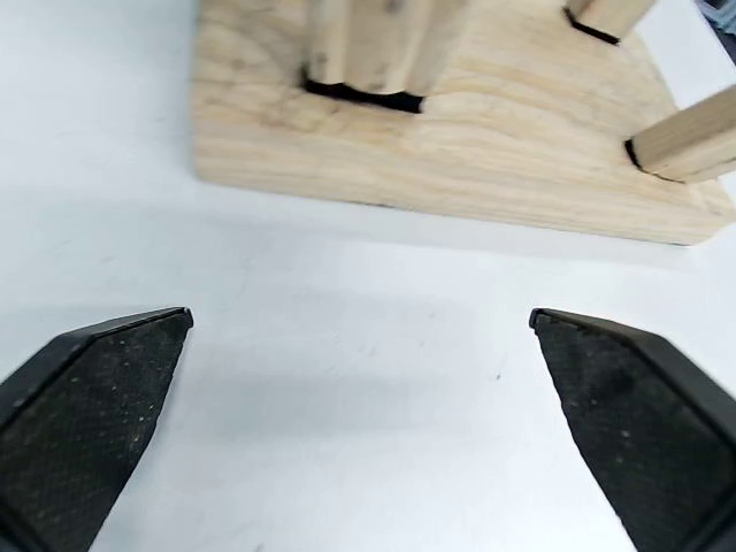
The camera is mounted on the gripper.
The surface at (569,165) — depth?
=> approx. 13.7 cm
Say the depth of the surface at (127,444).
=> approx. 7.5 cm
Does the camera see the surface at (320,528) from a shorter distance than the surface at (156,139)?
=> yes
How far is the surface at (156,139) away from the surface at (569,165)?
=> approx. 15.0 cm
Which object has the greater depth, the surface at (320,185) or the surface at (112,442)?
=> the surface at (320,185)
